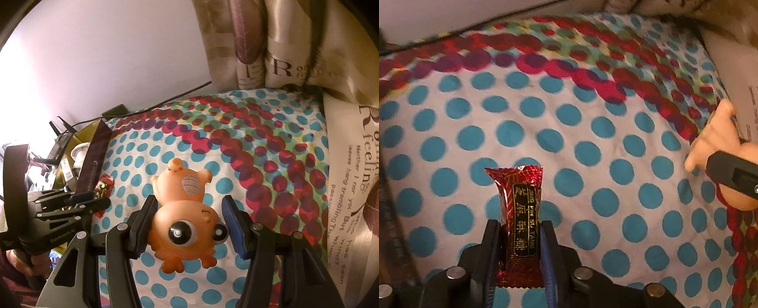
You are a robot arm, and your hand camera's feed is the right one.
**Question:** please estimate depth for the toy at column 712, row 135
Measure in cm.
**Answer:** Roughly 13.1 cm from the viewpoint.

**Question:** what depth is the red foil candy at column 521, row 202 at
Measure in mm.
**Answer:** Maybe 112 mm.

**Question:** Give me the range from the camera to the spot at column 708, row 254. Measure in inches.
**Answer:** Looks like 7.7 in.

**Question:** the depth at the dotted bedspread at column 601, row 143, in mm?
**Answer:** 216 mm.

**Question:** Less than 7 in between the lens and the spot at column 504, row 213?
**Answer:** yes

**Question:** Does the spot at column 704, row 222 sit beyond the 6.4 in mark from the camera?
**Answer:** yes

